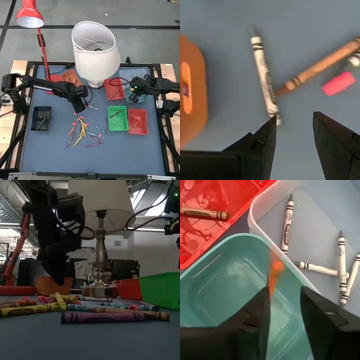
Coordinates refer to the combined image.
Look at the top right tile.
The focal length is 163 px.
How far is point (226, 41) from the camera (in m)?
0.147
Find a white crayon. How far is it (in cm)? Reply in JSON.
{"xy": [263, 75], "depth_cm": 14.1}
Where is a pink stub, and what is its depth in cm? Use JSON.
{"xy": [338, 83], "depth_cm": 13.4}
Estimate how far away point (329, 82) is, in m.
0.138
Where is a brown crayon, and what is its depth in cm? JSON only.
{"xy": [324, 63], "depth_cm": 13.4}
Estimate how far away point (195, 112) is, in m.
0.119
